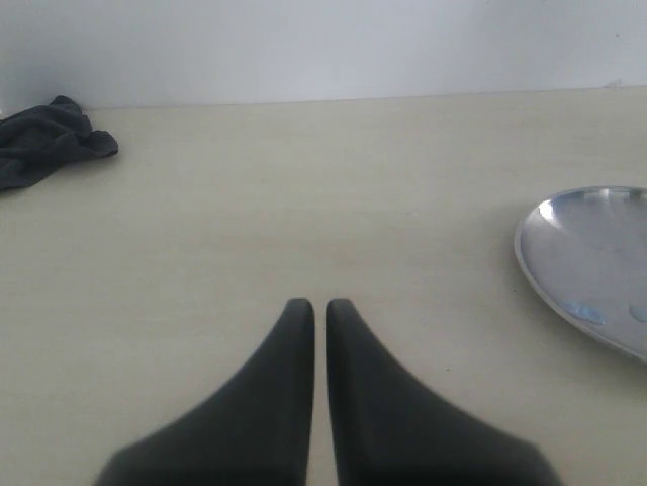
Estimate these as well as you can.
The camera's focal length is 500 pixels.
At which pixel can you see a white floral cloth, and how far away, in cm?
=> can't see any white floral cloth
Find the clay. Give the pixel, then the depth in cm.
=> clay not found
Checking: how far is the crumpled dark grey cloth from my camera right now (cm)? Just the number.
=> 51.8
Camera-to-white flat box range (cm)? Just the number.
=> not found
